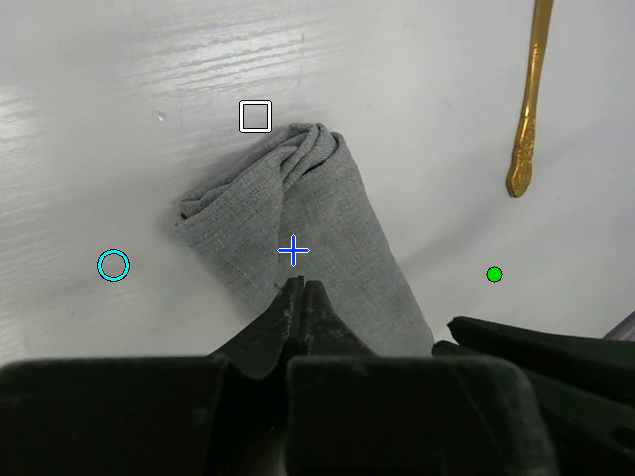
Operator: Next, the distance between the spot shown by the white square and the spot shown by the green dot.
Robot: Roughly 24.7 cm.
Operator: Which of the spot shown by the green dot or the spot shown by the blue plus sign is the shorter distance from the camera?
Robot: The spot shown by the blue plus sign.
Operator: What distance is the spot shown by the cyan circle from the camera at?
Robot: Roughly 16.8 cm.
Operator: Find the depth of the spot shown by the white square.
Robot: Roughly 18.1 cm.
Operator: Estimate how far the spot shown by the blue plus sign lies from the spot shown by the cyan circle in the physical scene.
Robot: Roughly 8.2 cm.
